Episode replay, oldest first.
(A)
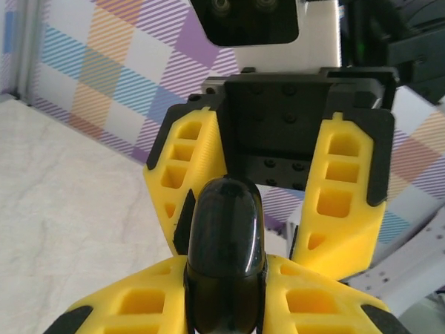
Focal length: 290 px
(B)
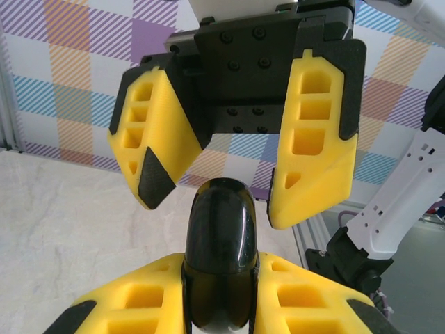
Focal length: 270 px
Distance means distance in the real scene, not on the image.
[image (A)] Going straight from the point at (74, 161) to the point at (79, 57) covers 24.2 centimeters.
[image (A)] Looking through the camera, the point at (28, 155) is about 54.1 centimeters away.
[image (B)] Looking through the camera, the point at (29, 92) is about 64.5 centimeters away.
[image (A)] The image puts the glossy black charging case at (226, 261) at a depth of 6.8 centimeters.
